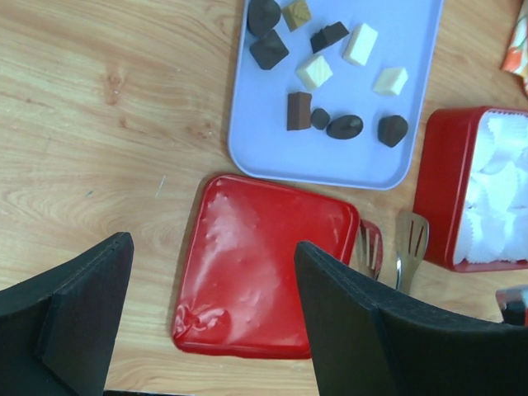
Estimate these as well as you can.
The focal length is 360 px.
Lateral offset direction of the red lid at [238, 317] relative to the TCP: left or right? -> right
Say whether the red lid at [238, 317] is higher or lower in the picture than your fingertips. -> lower
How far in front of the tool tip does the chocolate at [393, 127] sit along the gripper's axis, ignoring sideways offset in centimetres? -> 22.3cm
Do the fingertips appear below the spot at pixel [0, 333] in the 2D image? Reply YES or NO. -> NO
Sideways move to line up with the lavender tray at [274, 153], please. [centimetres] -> 5.8cm right
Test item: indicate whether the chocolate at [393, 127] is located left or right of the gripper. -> right
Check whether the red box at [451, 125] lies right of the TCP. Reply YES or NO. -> YES
